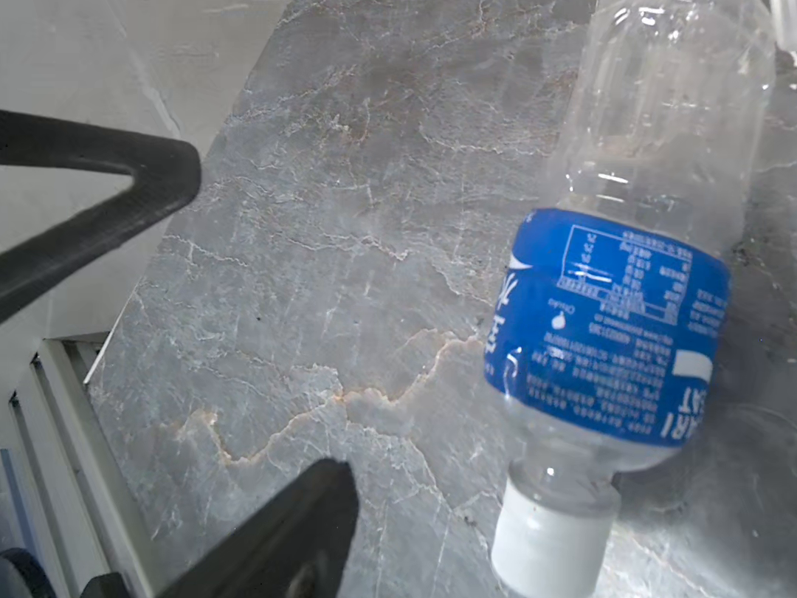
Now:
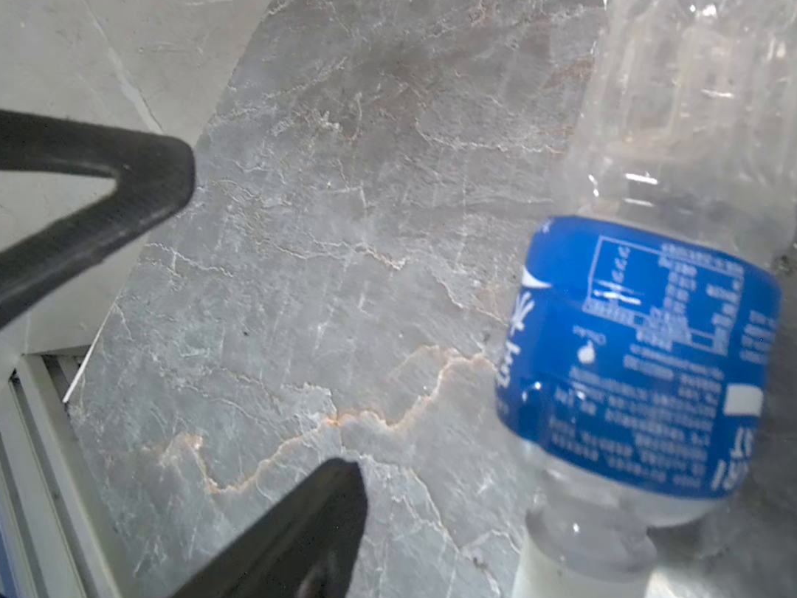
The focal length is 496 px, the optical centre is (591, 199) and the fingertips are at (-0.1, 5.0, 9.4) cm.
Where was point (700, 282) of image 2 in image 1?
[654, 263]
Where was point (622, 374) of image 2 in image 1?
[587, 339]
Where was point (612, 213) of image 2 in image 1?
[584, 206]
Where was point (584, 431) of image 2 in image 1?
[555, 385]
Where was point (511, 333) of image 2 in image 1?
[498, 308]
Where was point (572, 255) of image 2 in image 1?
[549, 240]
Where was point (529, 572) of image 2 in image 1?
[509, 512]
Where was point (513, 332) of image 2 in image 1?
[500, 307]
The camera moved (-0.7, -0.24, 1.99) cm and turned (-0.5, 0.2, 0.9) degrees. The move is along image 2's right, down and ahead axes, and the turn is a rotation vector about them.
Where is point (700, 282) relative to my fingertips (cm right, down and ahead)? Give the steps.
Same point in image 1: (654, 263)
Lens distortion: small
Corrected for the turn = (654, 263) rotated by (0.5, -0.2, -0.9) degrees = (653, 258)
Parallax in x = 653 - 700 = -47 px
Pixels from centre = 653 - 591 = 62 px
Depth = (focal length * move right - pixels from centre * move ahead) / parallax = (496 * (-0.7) - 62 * 1.99) / (-47) = (-347.2 - 123.38) / (-47) = -470.58 / (-47) = 10.0 cm
Right of the camera = (x - centre x) * depth / focal length = (700 - 591) * 10.0 / 496 = 2.2 cm
Down from the camera = (y - centre y) * depth / focal length = (282 - 199) * 10.0 / 496 = 1.7 cm
From the fingertips = (right, down, depth) - fingertips = (2.2, 1.7, 10.0) - (-0.1, 5.0, 9.4) = (2.3, -3.3, 0.6) cm
If I closed now, would that point be between the fingertips? no
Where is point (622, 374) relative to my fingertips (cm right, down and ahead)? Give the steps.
Same point in image 1: (587, 339)
Lens distortion: small
Corrected for the turn = (587, 339) rotated by (0.5, -0.2, -0.9) degrees = (587, 334)
Parallax in y = 334 - 374 = -40 px
Pixels from centre = 334 - 199 = 135 px
Depth = (focal length * move down - pixels from centre * move ahead) / parallax = (496 * (-0.24) - 135 * 1.99) / (-40) = (-119.04 - 268.65) / (-40) = -387.69 / (-40) = 9.7 cm
Right of the camera: about 0.6 cm
Down from the camera: about 3.2 cm
From the fingertips = (right, down, depth) - fingertips = (0.6, 3.2, 9.7) - (-0.1, 5.0, 9.4) = (0.7, -1.8, 0.3) cm
If I closed now, would that point be between the fingertips? maybe
